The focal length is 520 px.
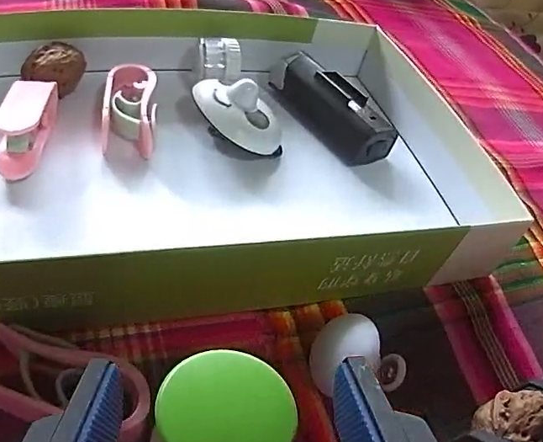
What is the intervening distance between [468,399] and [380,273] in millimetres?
55

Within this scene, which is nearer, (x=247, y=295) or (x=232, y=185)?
(x=247, y=295)

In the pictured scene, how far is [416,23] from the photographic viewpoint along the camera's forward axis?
39.1 cm

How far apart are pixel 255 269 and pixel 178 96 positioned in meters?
0.121

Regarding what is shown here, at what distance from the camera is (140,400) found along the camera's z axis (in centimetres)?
12.2

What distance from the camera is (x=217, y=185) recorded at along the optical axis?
0.664 feet

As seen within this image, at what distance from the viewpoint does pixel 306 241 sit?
5.68 inches

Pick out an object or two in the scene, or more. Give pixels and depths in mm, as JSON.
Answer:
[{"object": "white knobbed disc", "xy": [238, 117], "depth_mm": 202}, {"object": "green-sided box", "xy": [144, 294], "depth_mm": 141}, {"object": "walnut", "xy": [55, 62], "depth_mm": 198}]

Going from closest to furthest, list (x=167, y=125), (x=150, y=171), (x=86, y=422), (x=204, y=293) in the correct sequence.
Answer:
(x=86, y=422) < (x=204, y=293) < (x=150, y=171) < (x=167, y=125)

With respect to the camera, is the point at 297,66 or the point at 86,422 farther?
the point at 297,66

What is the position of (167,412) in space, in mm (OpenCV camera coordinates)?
(-23, 43, 109)

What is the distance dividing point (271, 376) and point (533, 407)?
0.268 feet

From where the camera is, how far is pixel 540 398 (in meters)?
0.137

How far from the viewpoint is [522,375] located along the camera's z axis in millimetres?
176

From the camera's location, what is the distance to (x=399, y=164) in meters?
0.241

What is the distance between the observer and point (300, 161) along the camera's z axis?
0.225m

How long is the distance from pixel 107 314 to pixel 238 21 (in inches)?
6.40

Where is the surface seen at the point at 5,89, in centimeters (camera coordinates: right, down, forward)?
(-12.3, -6.3, 21.4)
